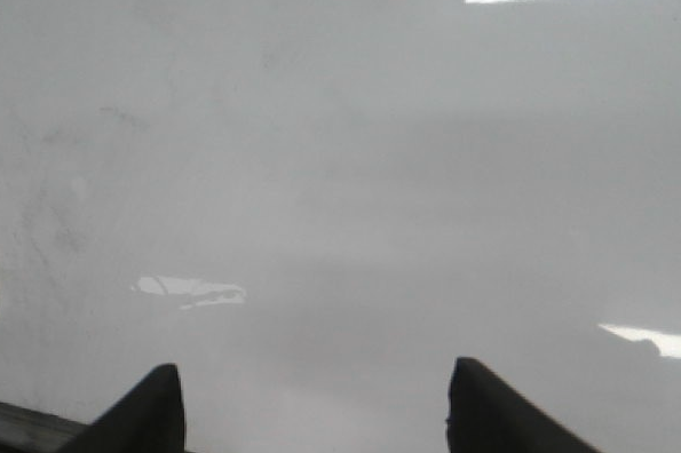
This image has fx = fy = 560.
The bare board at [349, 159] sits 0.131m from the gripper's fingertips.
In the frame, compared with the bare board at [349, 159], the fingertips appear lower.
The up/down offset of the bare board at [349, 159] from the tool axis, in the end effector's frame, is 0.025m up.
